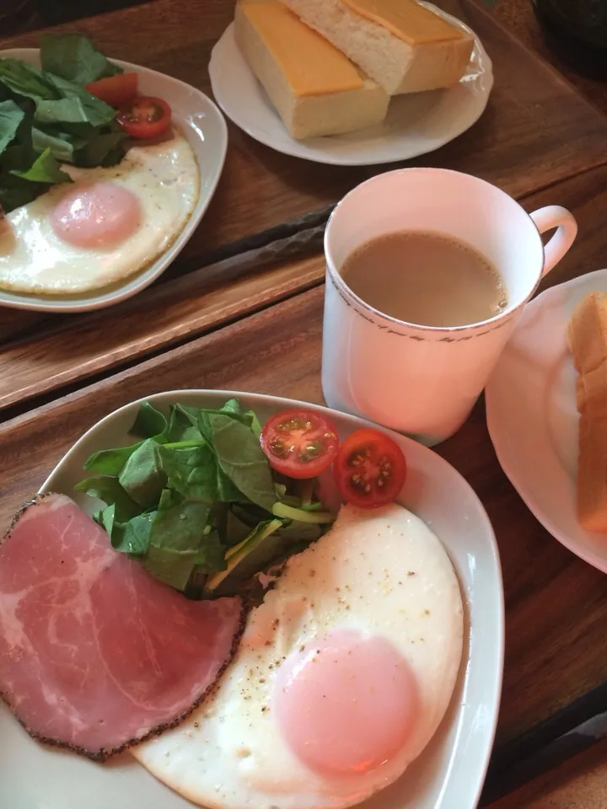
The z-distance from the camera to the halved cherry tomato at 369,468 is 357 millimetres.
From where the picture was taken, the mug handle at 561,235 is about 359 millimetres away.
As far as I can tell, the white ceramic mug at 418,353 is 329 millimetres from the camera.
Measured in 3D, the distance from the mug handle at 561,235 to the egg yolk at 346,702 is 186 millimetres.
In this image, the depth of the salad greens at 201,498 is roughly 340 millimetres.
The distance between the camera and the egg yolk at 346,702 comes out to 327 millimetres.
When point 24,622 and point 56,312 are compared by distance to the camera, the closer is point 24,622.
